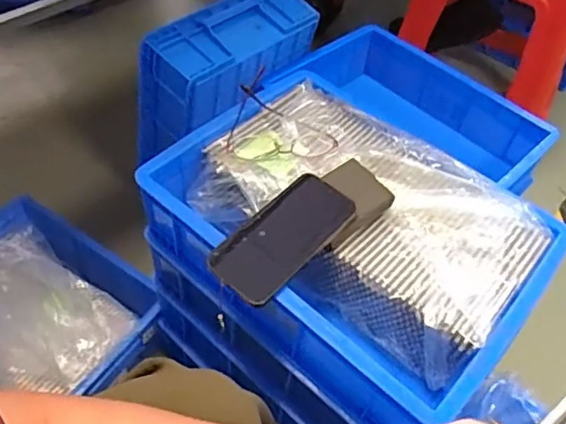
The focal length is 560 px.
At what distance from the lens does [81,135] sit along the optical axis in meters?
1.182

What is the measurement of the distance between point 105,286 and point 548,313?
0.797m

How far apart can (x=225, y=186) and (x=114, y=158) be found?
56.2 centimetres

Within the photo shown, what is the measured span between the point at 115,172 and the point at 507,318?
80.9 cm

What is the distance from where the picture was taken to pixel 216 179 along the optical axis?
2.141 ft

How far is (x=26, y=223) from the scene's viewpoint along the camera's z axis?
0.912 m

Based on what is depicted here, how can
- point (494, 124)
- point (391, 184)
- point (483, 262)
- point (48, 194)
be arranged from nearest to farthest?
point (483, 262), point (391, 184), point (494, 124), point (48, 194)

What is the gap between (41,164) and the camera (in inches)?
44.97

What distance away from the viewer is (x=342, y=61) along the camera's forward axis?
3.463ft

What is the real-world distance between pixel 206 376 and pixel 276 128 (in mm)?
346

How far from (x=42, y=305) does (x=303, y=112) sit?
0.467 meters

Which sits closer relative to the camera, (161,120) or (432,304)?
(432,304)

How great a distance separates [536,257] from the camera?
0.607 meters

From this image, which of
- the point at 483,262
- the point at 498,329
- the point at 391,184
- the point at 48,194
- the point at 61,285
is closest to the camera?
the point at 498,329

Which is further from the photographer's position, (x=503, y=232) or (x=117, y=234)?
(x=117, y=234)

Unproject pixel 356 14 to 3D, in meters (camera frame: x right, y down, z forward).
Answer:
(0.212, -0.567, 1.570)

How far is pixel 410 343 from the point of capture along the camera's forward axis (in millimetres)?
597

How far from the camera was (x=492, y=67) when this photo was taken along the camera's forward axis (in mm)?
1266

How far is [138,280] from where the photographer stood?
2.886 ft

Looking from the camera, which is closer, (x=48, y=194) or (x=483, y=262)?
(x=483, y=262)

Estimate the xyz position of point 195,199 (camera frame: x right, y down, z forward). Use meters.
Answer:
(-0.106, -0.016, 0.674)

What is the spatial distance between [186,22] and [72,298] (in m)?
0.447

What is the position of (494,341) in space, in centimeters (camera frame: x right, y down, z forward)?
(20.1, 12.3, 53.5)
